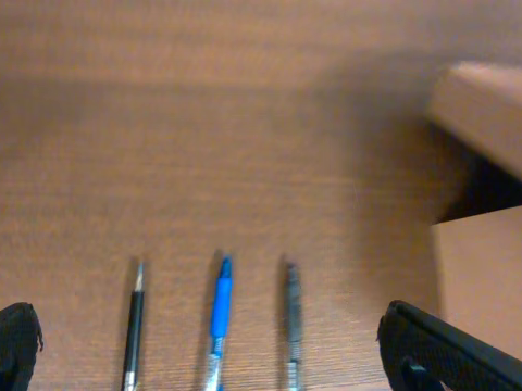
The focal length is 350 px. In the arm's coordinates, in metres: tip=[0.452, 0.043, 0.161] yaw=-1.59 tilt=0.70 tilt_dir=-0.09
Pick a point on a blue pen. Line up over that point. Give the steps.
Blue pen: pixel (225, 281)
Going straight down, the gripper lands at: (197, 297)
Offset right in the picture ≈ 0.021 m
Offset up in the picture ≈ 0.011 m
Picture right, in the arm's axes = (cos(yaw), sin(yaw)) = (cos(-1.59), sin(-1.59)) = (-0.019, -1.000)
Picture up, in the arm's axes = (-sin(yaw), cos(yaw)) = (1.000, -0.019)
Move = offset right × picture right + offset up × picture up = 0.021 × (-0.019, -1.000) + 0.011 × (1.000, -0.019) = (0.011, -0.021) m
Goal = tip + move = (0.452, 0.043) + (0.011, -0.021) = (0.463, 0.022) m
Length of the move = √(0.011² + (-0.021)²) = 0.024 m
Lined up already (within 0.02 m)? 0.024 ≥ 0.02, so no
